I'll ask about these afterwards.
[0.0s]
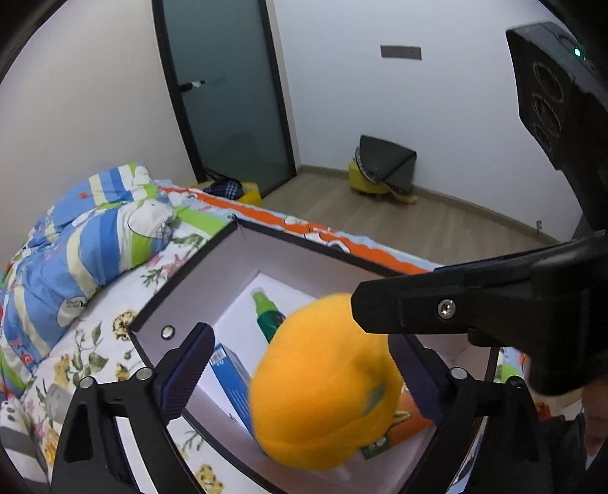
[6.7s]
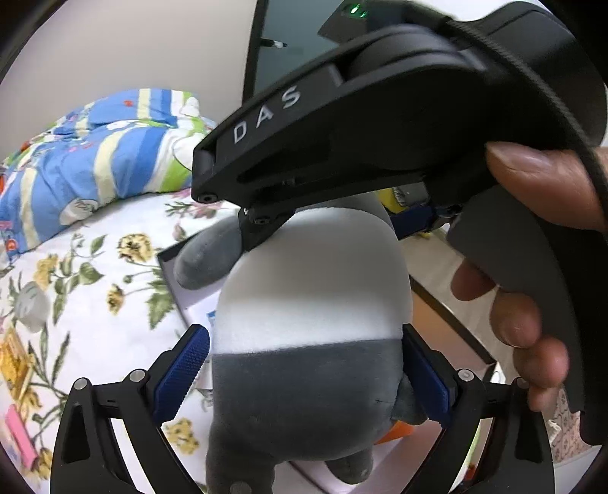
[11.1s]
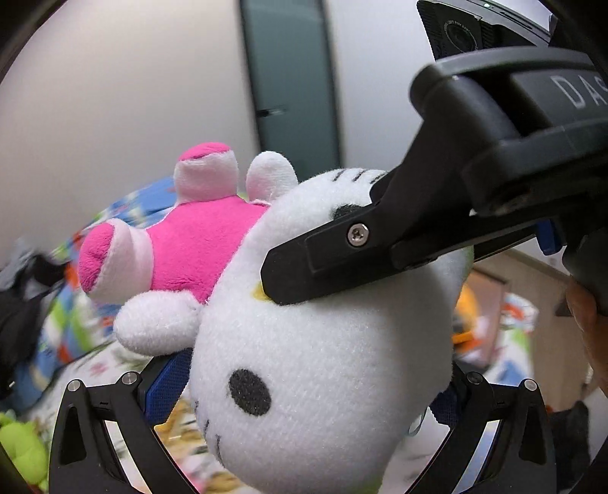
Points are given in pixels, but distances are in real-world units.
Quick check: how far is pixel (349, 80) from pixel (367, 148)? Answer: 61.6 cm.
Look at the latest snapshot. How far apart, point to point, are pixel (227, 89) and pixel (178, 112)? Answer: 32.4 cm.
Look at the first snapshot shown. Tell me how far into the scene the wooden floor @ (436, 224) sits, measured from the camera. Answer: 124.0 cm.
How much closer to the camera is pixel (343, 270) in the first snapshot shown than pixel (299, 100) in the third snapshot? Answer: 113.7 cm.
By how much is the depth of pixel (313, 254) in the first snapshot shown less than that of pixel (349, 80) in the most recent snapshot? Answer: 123.3 cm.
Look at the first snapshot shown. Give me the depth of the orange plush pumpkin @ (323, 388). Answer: 11.3 cm.
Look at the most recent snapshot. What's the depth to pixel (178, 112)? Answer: 89.6 cm.
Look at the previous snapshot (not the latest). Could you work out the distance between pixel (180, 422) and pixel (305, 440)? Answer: 21.1 cm.
